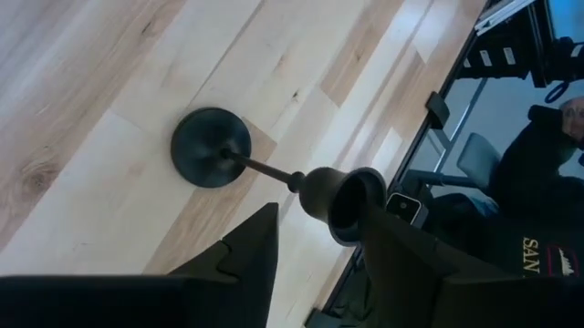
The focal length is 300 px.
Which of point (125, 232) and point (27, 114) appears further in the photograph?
point (125, 232)

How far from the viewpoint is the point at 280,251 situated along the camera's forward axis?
318 millimetres

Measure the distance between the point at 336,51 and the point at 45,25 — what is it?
23.7 cm

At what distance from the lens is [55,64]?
184 mm

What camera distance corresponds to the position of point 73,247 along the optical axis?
0.684 feet

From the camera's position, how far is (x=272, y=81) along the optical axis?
27.3cm

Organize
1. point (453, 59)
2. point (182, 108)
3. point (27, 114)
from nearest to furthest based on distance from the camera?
1. point (27, 114)
2. point (182, 108)
3. point (453, 59)

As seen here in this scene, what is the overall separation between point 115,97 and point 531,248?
2.606 feet

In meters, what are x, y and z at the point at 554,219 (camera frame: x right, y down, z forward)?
(0.584, 0.118, 0.655)

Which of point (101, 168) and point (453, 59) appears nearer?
point (101, 168)

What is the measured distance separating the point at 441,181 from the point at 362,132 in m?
0.72

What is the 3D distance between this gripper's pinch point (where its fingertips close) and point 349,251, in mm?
294

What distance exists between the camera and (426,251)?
0.07 metres

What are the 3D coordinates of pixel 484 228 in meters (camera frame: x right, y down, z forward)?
(0.472, 0.152, 0.724)

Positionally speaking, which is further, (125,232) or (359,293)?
(359,293)

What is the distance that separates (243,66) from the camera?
0.835 ft

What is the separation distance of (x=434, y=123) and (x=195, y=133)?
355mm

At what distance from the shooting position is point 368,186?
0.381 feet

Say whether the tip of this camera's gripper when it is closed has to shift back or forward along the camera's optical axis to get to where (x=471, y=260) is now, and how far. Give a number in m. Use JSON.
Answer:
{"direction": "back", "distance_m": 0.044}

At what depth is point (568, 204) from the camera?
65.0 cm

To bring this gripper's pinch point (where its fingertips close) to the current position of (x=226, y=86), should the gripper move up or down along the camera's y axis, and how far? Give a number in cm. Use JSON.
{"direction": "up", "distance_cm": 8.7}

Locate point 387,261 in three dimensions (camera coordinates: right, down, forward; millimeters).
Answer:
(26, 26, 82)

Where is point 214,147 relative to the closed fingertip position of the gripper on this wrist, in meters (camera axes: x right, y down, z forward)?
(-0.073, -0.035, 0.127)

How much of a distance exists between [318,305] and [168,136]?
27.6 centimetres

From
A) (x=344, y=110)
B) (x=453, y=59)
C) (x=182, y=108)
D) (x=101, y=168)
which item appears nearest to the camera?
(x=101, y=168)

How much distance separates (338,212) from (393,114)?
0.30 metres

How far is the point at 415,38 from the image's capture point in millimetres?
376
